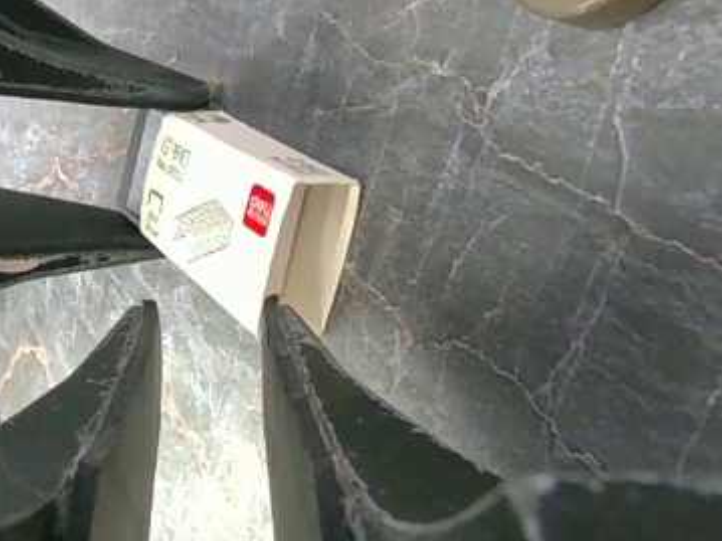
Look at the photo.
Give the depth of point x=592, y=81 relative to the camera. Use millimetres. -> 124 mm.
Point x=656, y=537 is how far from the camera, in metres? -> Point x=656, y=537 sits about 0.035 m away.
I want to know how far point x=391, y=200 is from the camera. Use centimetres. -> Point x=391, y=200 sits about 15.5 cm away.
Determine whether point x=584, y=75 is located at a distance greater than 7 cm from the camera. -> yep
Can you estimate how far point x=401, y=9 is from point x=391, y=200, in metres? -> It comes to 0.034 m.
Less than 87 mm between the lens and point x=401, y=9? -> nope
